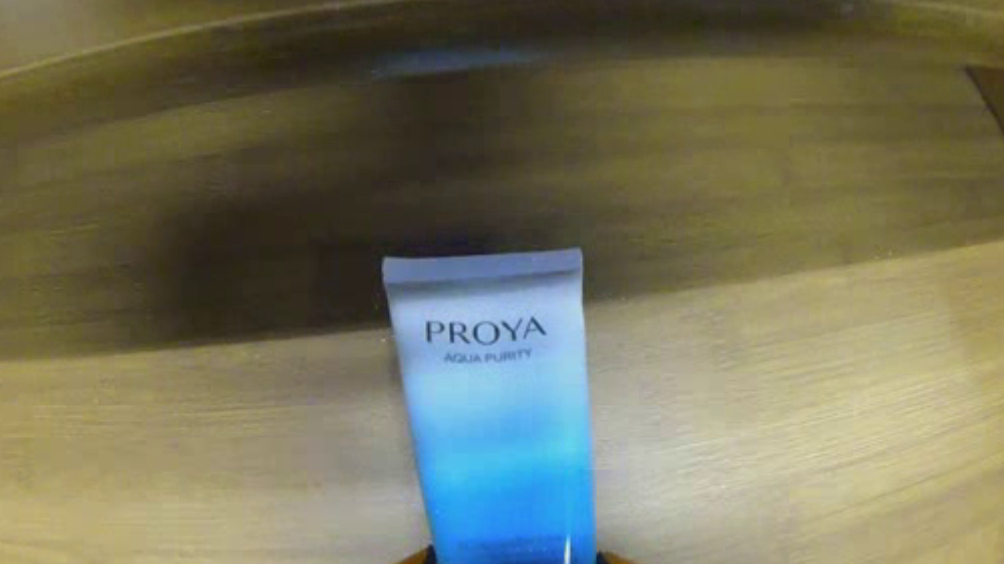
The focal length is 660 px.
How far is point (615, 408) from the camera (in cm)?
17.0
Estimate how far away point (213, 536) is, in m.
0.150
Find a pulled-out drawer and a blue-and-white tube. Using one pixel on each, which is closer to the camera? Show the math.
Pulled-out drawer: pixel (117, 482), depth ≈ 15.2 cm
Blue-and-white tube: pixel (500, 482), depth ≈ 11.9 cm
Compare the depths: 11.9 < 15.2
Closer to the camera: blue-and-white tube
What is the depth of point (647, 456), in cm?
16.6
